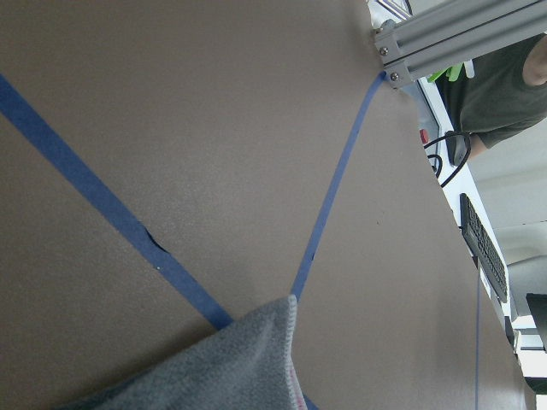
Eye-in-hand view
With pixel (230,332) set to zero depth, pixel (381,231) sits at 186 mm.
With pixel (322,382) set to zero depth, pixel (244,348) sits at -66 mm.
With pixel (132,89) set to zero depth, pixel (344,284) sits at 118 mm.
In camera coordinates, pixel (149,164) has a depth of 182 mm.
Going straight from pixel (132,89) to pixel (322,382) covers 206 mm.
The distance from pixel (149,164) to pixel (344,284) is 180 mm.
